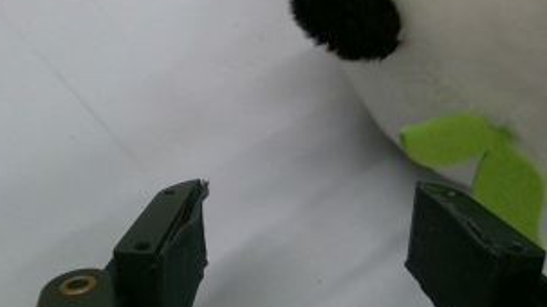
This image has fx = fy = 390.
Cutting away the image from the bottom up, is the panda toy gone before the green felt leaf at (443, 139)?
no
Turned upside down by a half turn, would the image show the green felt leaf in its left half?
yes
